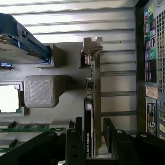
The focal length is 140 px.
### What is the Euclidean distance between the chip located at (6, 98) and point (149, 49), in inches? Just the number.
10.4

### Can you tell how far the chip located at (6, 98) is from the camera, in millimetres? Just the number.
245

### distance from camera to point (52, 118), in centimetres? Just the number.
26.0

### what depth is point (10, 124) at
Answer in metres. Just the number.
0.248

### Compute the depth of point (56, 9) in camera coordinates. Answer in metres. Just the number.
0.258

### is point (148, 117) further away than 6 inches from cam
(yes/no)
Yes.

